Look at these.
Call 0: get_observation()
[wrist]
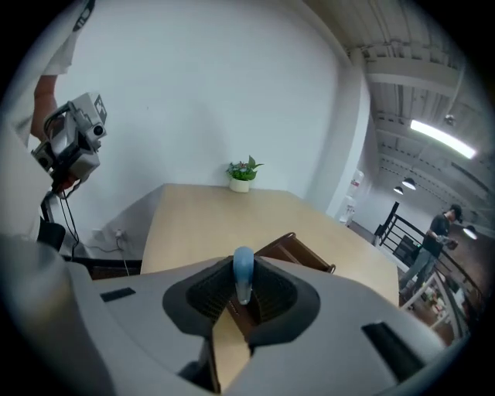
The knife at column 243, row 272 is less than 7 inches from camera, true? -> Yes.
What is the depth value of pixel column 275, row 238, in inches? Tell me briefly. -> About 15.0 inches.
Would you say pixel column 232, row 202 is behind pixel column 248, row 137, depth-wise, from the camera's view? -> No.
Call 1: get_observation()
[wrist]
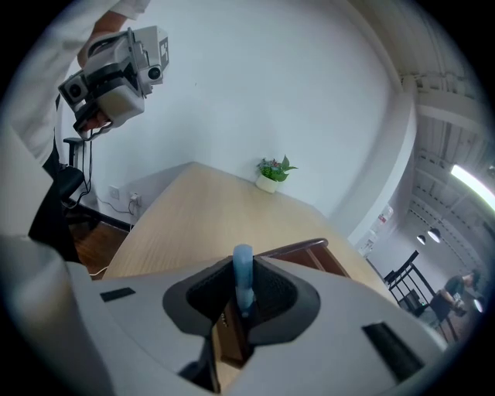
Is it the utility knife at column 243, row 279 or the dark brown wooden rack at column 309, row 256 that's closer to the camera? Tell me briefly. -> The utility knife is the nearer one.
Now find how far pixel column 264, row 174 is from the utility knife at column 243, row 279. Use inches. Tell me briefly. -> The distance is about 24.5 inches.
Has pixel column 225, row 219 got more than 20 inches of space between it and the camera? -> No.
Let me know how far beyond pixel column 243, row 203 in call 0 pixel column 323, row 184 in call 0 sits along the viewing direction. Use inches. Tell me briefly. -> Pixel column 323, row 184 in call 0 sits 23.6 inches further back.
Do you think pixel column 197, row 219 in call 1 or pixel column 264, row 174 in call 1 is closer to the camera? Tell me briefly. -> Pixel column 197, row 219 in call 1 sits closer.
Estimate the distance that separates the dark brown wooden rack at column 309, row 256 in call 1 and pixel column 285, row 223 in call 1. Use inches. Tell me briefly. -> Approximately 12.3 inches.
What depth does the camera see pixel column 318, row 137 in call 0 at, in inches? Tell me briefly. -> Depth: 38.3 inches.
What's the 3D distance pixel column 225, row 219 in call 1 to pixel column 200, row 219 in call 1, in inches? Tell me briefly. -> Around 2.6 inches.
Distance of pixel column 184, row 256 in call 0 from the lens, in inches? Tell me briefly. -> The depth is 9.2 inches.
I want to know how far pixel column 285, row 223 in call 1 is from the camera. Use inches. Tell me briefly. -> I'd estimate 16.7 inches.
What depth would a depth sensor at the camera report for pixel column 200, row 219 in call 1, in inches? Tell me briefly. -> I'd say 10.1 inches.
